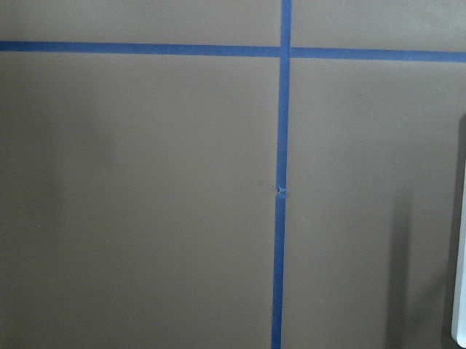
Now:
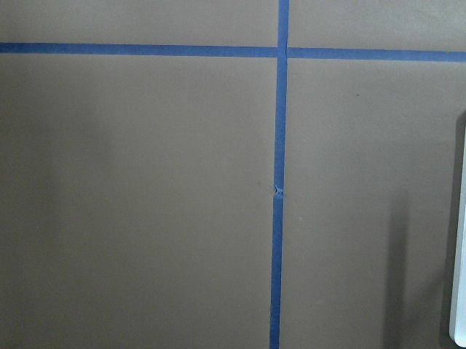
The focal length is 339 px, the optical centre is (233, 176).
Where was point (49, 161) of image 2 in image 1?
[50, 160]
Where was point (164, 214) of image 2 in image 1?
[166, 213]
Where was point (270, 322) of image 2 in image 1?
[272, 322]
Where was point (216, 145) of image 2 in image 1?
[218, 144]
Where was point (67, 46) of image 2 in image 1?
[69, 45]
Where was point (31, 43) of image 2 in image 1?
[33, 42]
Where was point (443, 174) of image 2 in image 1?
[445, 175]
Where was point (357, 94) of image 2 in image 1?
[360, 94]
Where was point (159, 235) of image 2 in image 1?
[161, 235]
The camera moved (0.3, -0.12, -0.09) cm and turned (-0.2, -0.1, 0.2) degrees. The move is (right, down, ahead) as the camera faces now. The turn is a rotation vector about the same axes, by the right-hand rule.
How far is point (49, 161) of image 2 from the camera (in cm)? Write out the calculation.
Same point in image 1: (50, 160)
Lens distortion: small
Corrected for the turn = (50, 160) rotated by (0.2, 0.1, -0.2) degrees = (51, 159)
Shift in x = 51 - 49 = 2 px, too small to triangulate
Depth ~ 32.9 cm
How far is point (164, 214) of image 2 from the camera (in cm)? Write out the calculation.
Same point in image 1: (166, 213)
Lens distortion: small
Corrected for the turn = (166, 213) rotated by (0.2, 0.1, -0.2) degrees = (167, 212)
Shift in x = 167 - 164 = 3 px, too small to triangulate
Depth ~ 33.3 cm
